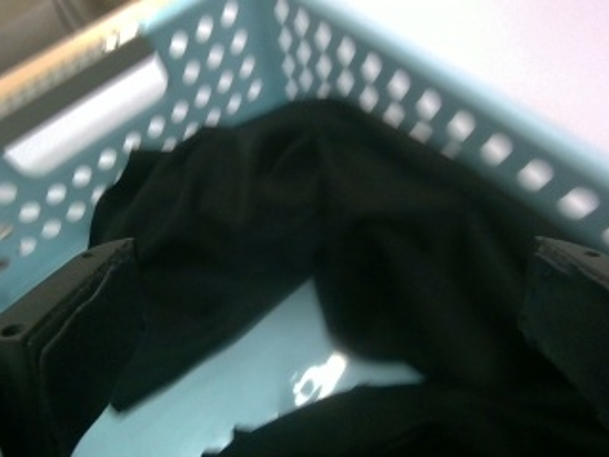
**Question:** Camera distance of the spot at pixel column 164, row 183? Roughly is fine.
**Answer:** about 8 inches

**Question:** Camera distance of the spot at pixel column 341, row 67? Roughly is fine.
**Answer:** about 7 inches

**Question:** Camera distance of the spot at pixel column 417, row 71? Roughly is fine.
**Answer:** about 6 inches

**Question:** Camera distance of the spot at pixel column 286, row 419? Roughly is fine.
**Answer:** about 7 inches

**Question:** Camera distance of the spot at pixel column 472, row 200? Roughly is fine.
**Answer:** about 6 inches

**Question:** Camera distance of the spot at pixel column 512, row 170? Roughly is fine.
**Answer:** about 6 inches

